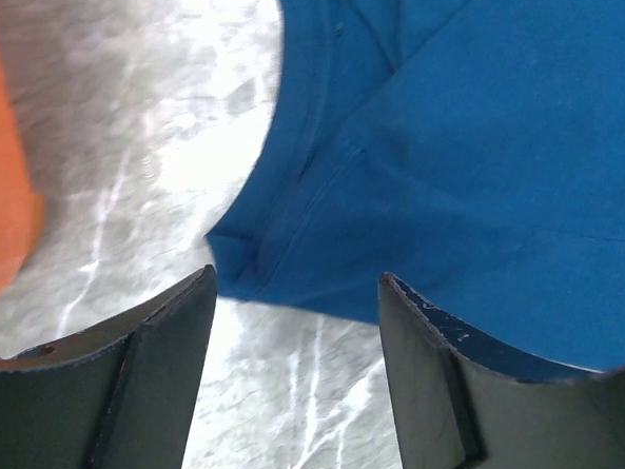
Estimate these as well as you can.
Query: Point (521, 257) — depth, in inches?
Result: About 8.9 inches from the camera.
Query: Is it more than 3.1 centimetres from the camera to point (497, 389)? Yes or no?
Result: yes
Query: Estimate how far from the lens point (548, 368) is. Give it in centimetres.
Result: Approximately 6.8 centimetres.
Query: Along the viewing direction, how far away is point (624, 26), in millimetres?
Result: I'd estimate 210 millimetres.
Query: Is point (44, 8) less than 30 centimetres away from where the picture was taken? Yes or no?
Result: yes
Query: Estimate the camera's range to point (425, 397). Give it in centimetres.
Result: Depth: 8.8 centimetres.
